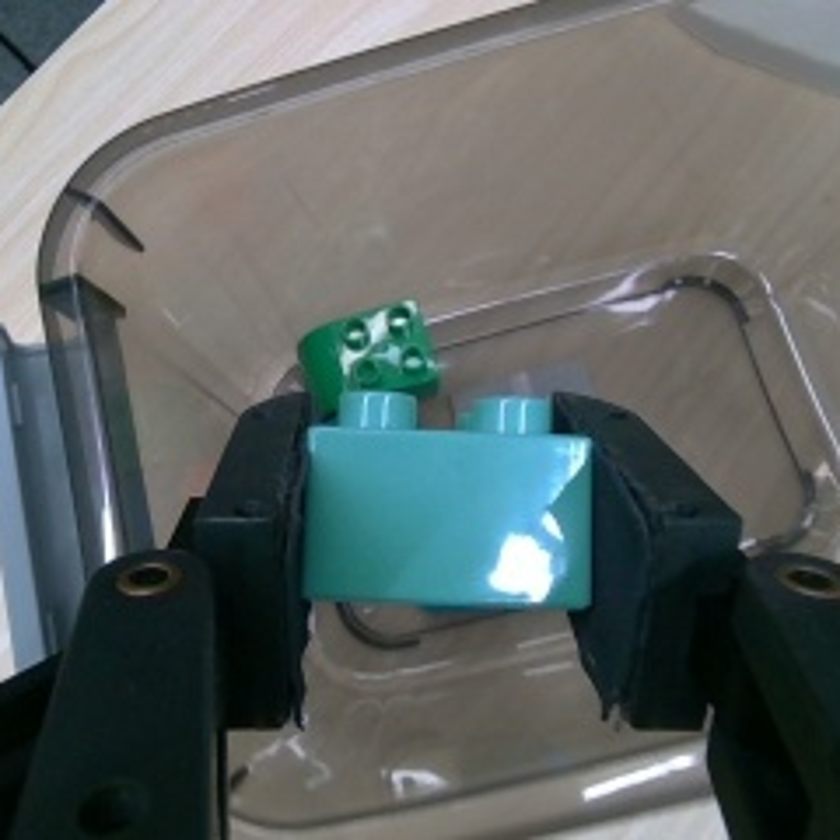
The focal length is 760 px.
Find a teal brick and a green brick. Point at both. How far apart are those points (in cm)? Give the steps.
Teal brick: pixel (442, 519), depth ≈ 9.2 cm
Green brick: pixel (376, 348), depth ≈ 26.6 cm
Difference across the image ≈ 3.8 cm
Depth difference = 26.6 - 9.2 = 17.4 cm
Total distance = sqrt(difference across the image^2 + depth difference^2) = sqrt(3.8^2 + 17.4^2) = 17.8 cm
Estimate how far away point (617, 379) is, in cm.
27.9
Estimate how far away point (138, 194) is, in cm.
17.9
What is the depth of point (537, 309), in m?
0.286
